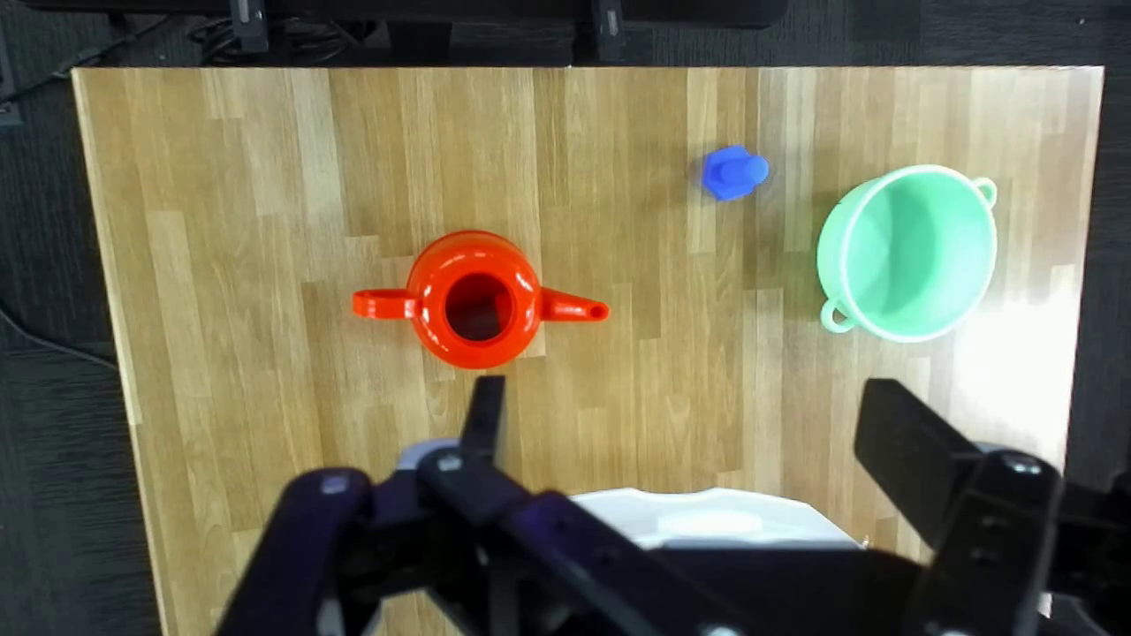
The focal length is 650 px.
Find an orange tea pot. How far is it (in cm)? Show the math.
Pixel: (439, 331)
Opposite edges: (448, 364), (514, 243)
Span in pixels = sqrt((514 - 448)^2 + (364 - 243)^2) = 138 px
Actual span ≈ 10.5 cm
Distance = focal length * actual span / span in pixels = 650 * 10.5 / 138 = 49.5 cm
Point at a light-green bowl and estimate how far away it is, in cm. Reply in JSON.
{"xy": [923, 257], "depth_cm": 62.2}
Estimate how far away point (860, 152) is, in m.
0.607
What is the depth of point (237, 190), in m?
0.515
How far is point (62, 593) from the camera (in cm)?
132.3
